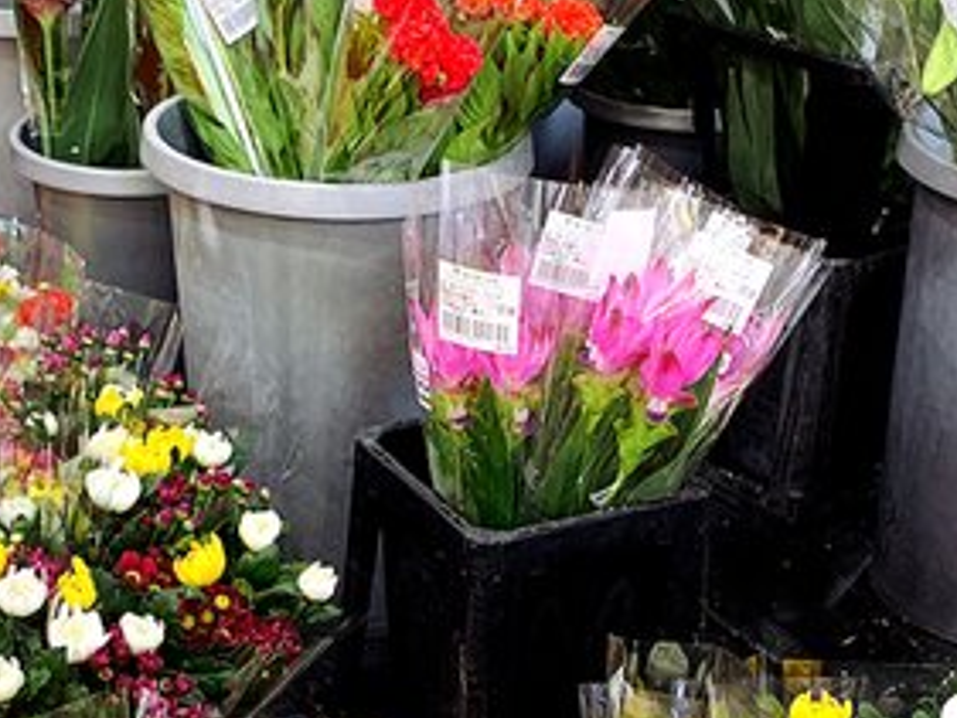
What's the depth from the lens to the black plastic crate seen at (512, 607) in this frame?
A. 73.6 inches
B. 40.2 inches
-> A
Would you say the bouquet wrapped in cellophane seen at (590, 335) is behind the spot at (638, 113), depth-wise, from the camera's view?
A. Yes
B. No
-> B
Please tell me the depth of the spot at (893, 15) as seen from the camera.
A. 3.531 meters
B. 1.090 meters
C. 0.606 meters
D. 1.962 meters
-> D
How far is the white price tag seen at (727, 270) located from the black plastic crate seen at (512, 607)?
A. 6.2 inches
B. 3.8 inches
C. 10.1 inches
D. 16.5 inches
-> C
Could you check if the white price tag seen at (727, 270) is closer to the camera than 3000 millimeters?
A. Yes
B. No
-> A
